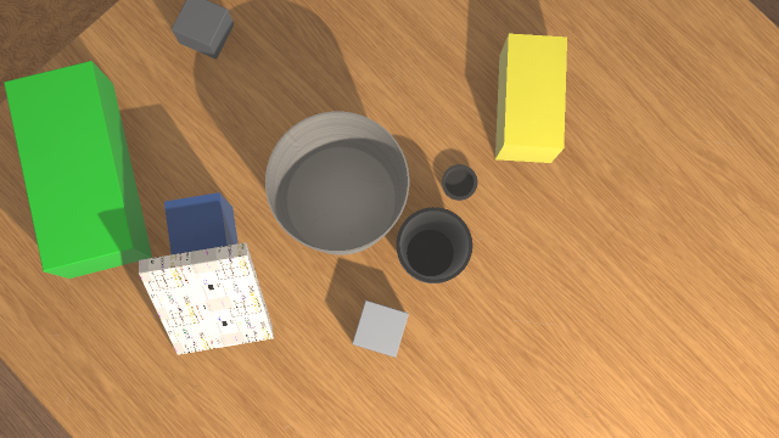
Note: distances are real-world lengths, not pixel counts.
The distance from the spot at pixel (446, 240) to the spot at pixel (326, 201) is 11.9 centimeters.
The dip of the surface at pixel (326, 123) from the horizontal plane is 85°.
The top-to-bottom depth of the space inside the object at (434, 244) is 6.1 centimeters.
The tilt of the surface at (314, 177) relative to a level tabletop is 0°.
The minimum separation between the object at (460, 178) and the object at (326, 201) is 4.2 centimeters.
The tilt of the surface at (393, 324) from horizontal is 0°.
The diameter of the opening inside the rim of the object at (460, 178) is 2.8 centimeters.
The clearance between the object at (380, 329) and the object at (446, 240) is 3.0 centimeters.
